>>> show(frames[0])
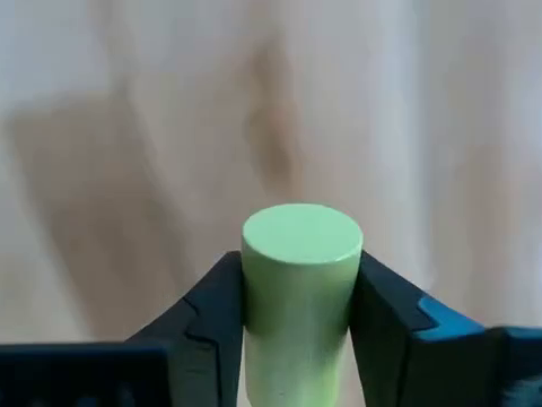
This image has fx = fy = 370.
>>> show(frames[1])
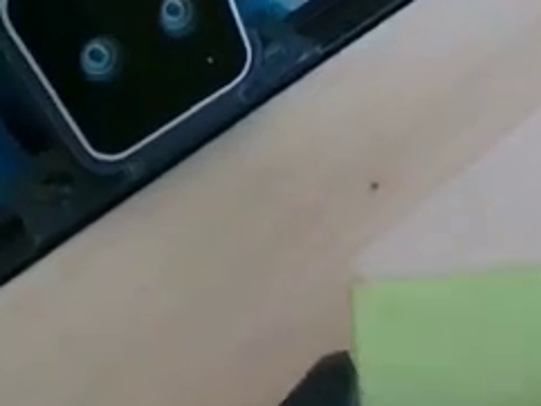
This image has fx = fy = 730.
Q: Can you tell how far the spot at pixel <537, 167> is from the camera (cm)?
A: 14.7 centimetres.
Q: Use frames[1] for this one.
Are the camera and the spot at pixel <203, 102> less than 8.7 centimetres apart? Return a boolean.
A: False
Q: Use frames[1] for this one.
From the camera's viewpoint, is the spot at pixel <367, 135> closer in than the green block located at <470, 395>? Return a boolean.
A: False
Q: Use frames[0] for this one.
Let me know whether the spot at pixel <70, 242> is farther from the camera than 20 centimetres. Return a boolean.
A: False
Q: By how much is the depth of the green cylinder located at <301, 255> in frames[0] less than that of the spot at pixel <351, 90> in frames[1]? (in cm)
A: 9.6 centimetres.
